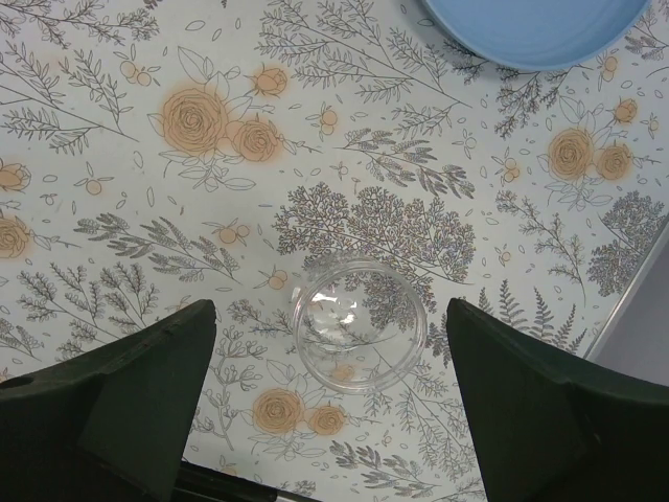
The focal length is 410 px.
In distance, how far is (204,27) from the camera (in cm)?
25.4

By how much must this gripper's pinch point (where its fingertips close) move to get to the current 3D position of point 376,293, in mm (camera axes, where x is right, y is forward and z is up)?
(33, 163, -9)

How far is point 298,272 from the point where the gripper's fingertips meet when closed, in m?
0.151

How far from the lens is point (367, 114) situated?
0.283 metres

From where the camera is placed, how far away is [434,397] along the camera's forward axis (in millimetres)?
341

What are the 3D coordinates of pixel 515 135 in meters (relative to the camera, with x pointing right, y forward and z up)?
(0.135, 0.305, 0.090)

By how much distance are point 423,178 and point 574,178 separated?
12.6 centimetres

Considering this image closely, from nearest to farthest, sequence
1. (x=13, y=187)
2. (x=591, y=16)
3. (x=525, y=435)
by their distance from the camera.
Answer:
(x=525, y=435) < (x=13, y=187) < (x=591, y=16)

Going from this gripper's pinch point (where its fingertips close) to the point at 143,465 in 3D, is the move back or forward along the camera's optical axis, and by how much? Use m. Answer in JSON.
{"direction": "back", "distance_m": 0.056}

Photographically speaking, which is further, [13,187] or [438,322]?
[438,322]

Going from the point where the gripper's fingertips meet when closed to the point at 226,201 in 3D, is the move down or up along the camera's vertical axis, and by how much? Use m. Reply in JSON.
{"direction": "up", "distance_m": 0.056}

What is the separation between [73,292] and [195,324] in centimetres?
19.8

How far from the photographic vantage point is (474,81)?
29.1 centimetres

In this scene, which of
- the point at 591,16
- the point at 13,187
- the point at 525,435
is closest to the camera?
the point at 525,435

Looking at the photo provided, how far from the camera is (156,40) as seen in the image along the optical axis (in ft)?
0.822

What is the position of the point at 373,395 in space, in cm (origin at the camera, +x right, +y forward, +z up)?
(3.1, 33.1, -11.3)

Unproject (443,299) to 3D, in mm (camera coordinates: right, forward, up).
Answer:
(86, 323, -35)

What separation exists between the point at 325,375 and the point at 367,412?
1.95 inches

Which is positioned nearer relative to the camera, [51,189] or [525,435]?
[525,435]

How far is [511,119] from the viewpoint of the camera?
30.2 cm

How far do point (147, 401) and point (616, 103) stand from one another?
0.374 metres

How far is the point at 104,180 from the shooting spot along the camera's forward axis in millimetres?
262

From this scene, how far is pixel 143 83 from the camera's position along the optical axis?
0.255 meters

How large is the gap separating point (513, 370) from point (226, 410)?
0.871 feet

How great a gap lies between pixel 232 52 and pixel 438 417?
31.9cm

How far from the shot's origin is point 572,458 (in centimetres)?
7.0

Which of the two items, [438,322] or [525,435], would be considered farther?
[438,322]
